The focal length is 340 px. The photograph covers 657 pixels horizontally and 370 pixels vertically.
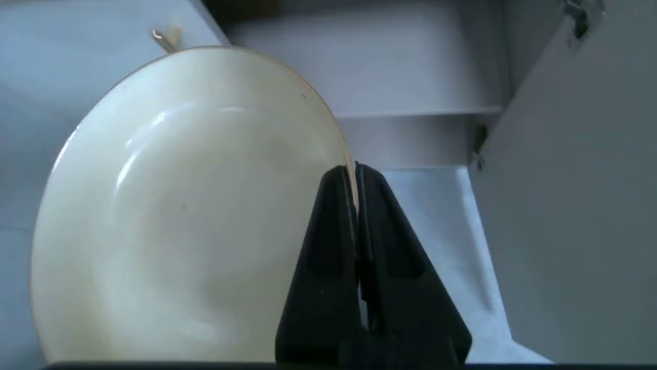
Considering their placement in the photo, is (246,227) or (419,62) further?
(419,62)

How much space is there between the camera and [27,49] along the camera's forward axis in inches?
15.74

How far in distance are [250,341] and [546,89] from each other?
381 millimetres

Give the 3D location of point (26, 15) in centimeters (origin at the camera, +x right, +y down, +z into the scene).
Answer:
(-30.7, -17.2, 33.8)

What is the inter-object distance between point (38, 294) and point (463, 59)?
2.036ft

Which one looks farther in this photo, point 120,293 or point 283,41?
point 283,41

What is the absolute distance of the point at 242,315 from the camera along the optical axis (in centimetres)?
15.7

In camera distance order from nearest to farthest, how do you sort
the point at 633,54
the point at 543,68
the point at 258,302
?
the point at 258,302 < the point at 633,54 < the point at 543,68

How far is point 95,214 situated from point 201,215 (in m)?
0.053

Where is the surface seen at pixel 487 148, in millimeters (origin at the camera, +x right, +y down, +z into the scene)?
(287, -67, 607)

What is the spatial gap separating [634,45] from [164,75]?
0.993 feet

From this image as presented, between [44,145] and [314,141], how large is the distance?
0.705 metres

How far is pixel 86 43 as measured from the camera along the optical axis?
1.262ft

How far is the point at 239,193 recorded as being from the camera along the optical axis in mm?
171

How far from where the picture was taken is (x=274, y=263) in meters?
0.161

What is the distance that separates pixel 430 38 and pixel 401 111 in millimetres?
153

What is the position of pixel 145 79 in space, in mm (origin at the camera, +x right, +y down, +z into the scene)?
(-90, -52, 164)

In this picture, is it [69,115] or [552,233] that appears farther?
[69,115]

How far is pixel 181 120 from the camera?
178 millimetres

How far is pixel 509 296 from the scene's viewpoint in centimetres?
64.4

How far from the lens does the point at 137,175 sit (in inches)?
7.00

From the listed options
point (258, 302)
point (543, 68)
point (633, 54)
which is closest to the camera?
point (258, 302)

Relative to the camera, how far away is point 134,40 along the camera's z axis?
37.5 cm
